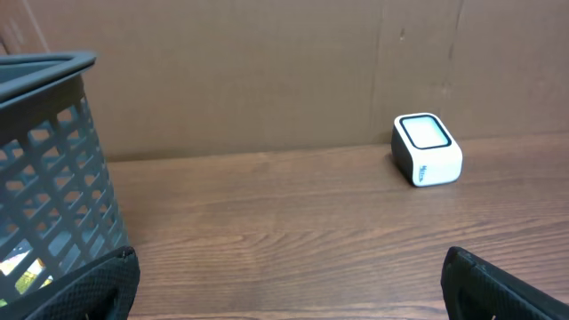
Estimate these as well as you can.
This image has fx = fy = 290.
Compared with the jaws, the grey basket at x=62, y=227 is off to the left.
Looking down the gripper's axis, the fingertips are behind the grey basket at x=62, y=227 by 135 millimetres.
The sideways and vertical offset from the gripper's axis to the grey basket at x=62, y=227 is 202 millimetres to the left and 96 millimetres down.
